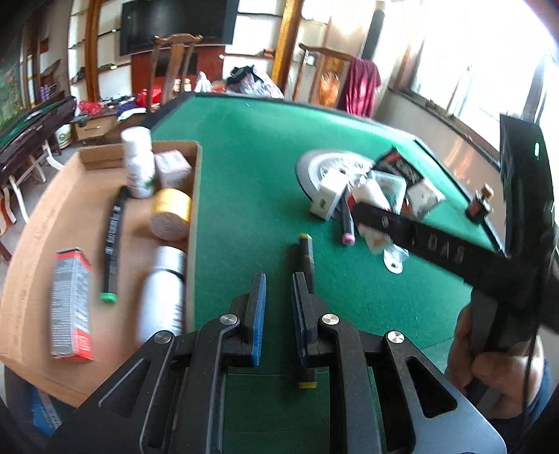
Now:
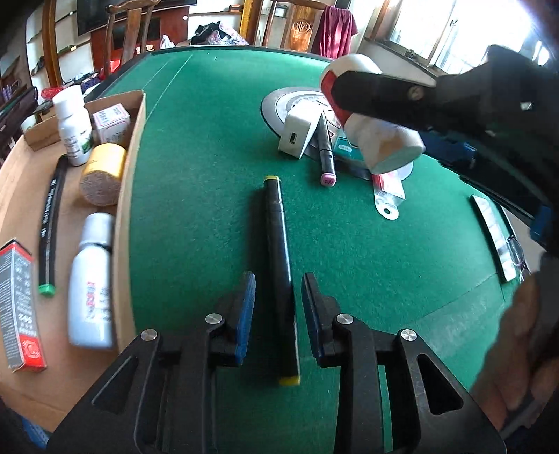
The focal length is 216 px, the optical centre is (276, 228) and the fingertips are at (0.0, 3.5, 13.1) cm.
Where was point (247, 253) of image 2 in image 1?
[283, 293]
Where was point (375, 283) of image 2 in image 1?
[378, 322]
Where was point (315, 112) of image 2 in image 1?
[341, 182]
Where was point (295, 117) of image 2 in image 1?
[325, 187]
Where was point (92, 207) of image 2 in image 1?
[155, 239]
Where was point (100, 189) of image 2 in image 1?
[166, 226]
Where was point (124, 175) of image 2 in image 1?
[191, 220]
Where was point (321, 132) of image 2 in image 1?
[345, 198]
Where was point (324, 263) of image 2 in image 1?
[338, 303]
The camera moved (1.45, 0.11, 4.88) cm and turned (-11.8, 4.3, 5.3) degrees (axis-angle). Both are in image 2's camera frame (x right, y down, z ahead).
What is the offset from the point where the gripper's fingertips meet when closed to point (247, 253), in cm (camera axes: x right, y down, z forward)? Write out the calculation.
In image 1: (283, 293)
Lens distortion: small
Corrected for the turn = (283, 293) rotated by (11.8, -4.3, -5.3) degrees = (271, 247)
Shift in x = 271 - 247 = 24 px
Pixels from centre = 271 - 276 = -5 px
Depth = (focal length * move right - pixels from centre * move ahead) / shift = (216 * 1.45 - (-5) * 4.88) / 24 = (313.2 - (-24.4)) / 24 = 337.6 / 24 = 14.1 cm
Right of the camera = (x - centre x) * depth / focal length = (247 - 276) * 14.1 / 216 = -1.9 cm
Down from the camera = (y - centre y) * depth / focal length = (253 - 228) * 14.1 / 216 = 1.6 cm
From the fingertips = (right, down, depth) - fingertips = (-1.9, 1.6, 14.1) - (0.0, 3.5, 13.1) = (-1.9, -1.9, 1.0) cm
Between the fingers? maybe
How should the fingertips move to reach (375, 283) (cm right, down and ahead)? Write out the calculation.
In image 1: (378, 322)
Lens distortion: too large to triangulate
Depth ≈ 14.8 cm
Right of the camera ≈ 7.5 cm
Down from the camera ≈ 4.2 cm
From the fingertips = (right, down, depth) - fingertips = (7.5, 4.2, 14.8) - (0.0, 3.5, 13.1) = (7.5, 0.7, 1.7) cm
Between the fingers? no
